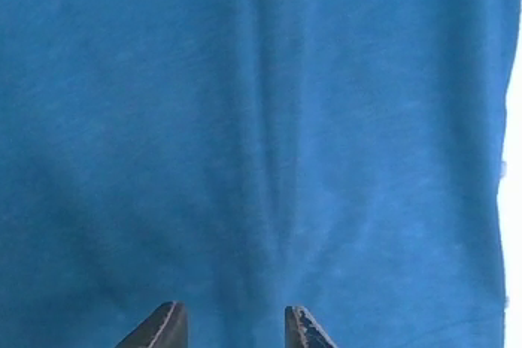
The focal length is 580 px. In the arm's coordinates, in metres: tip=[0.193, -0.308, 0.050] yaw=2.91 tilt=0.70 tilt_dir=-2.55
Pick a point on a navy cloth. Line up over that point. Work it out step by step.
Navy cloth: at (208, 82)
Spot straight below the gripper: (179, 266)
Gap right in the image ≈ 0.010 m
Gap up in the image ≈ 0.055 m
Image right, in the arm's axes = (cos(yaw), sin(yaw)) = (cos(2.91), sin(2.91)) = (-0.973, 0.230)
Image up, in the arm's axes = (-sin(yaw), cos(yaw)) = (-0.230, -0.973)
Move = gap right · image right + gap up · image up = 0.010 · (-0.973, 0.230) + 0.055 · (-0.230, -0.973) = (-0.022, -0.051) m
Target = tip + move = (0.193, -0.308) + (-0.022, -0.051) = (0.171, -0.359) m
Distance to move = √((-0.022)² + (-0.051)²) = 0.056 m
Lined up before moving (within 0.02 m)? 0.056 ≥ 0.02, so no
